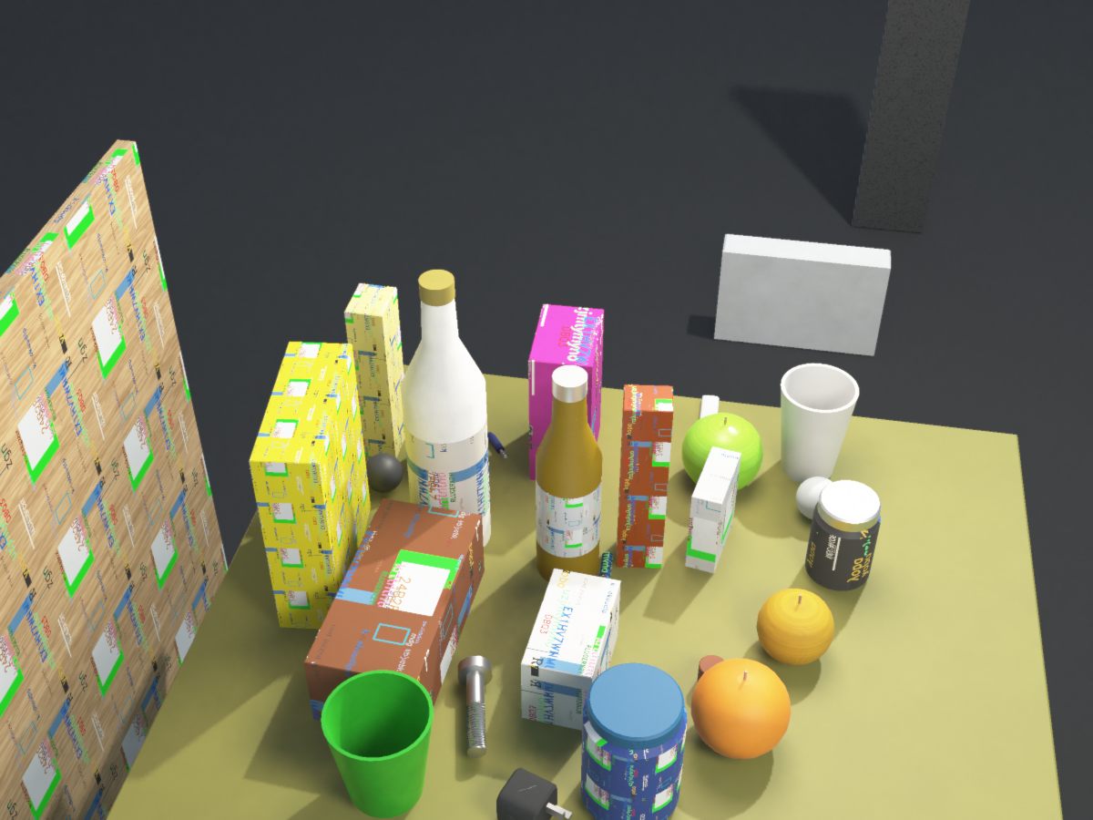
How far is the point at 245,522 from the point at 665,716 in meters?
1.522

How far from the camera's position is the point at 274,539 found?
1192 millimetres

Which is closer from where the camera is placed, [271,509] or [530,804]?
[530,804]

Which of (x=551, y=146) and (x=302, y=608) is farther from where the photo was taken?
(x=551, y=146)

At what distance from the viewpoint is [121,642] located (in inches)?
61.38

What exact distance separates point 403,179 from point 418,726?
235.5cm

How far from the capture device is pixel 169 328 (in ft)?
5.217

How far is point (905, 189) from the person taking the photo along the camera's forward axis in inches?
120.84

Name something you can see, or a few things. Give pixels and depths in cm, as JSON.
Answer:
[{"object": "bolt", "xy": [474, 683], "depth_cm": 118.9}, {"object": "box", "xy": [712, 509], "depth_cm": 126.6}]

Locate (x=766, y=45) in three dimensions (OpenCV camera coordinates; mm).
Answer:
(616, -1021, 3873)

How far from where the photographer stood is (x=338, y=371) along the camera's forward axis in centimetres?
122.3

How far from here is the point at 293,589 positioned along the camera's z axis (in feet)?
4.042

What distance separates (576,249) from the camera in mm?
3089

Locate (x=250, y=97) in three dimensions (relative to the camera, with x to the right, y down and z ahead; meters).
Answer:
(-0.779, -0.820, 3.636)

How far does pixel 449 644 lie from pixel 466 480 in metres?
0.151

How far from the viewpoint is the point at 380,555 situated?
4.039ft

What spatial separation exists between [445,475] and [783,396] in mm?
348

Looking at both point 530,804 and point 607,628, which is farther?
point 607,628
